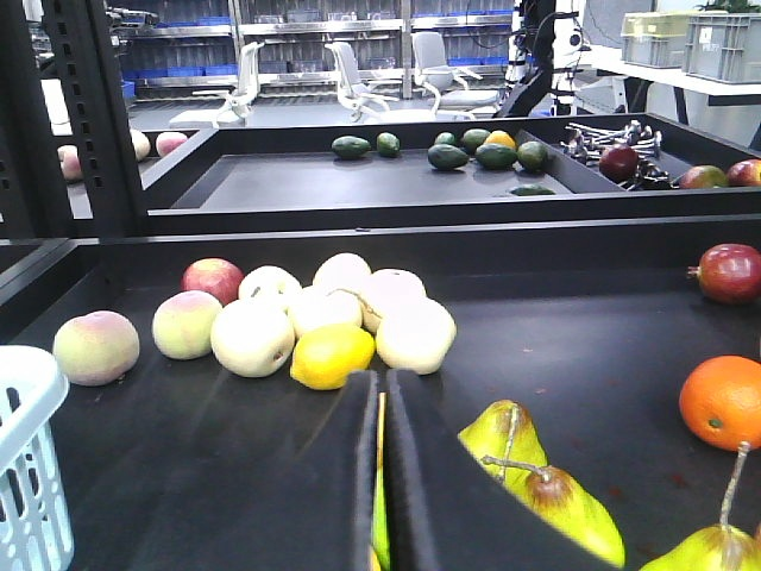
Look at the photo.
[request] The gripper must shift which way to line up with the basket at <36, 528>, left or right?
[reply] left
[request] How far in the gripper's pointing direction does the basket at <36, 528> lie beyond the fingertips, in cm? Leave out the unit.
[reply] 18.5
